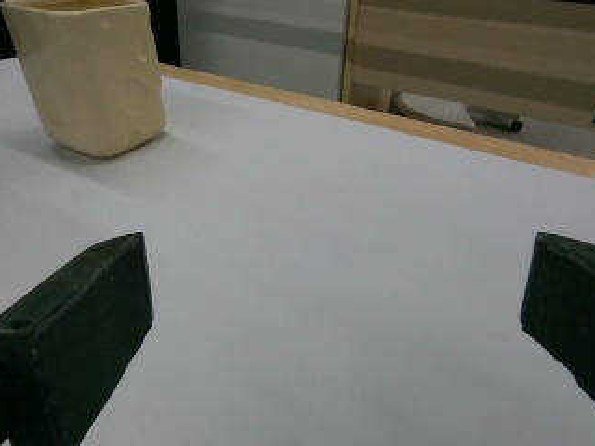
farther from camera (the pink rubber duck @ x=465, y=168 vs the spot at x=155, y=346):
No pink rubber duck visible
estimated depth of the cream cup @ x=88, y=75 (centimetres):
28.5
